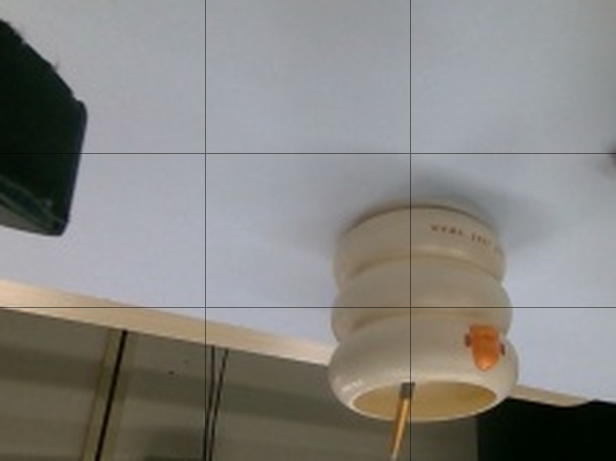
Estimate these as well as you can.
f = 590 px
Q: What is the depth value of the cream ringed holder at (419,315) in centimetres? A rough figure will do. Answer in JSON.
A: {"answer_cm": 29}
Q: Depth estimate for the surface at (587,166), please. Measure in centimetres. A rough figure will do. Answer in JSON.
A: {"answer_cm": 29}
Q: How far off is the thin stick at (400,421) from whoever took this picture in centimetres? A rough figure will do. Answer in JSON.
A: {"answer_cm": 34}
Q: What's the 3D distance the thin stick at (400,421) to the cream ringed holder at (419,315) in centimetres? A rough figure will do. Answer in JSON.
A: {"answer_cm": 9}
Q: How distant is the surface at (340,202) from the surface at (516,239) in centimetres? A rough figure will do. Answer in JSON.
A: {"answer_cm": 11}
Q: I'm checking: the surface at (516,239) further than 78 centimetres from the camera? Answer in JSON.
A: {"answer": false}
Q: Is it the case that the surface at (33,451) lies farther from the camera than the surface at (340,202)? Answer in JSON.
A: {"answer": true}
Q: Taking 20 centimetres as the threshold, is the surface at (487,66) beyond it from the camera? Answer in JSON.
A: {"answer": true}
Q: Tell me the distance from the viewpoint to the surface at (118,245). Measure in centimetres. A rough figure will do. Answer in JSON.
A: {"answer_cm": 38}
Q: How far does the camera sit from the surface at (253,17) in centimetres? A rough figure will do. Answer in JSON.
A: {"answer_cm": 23}
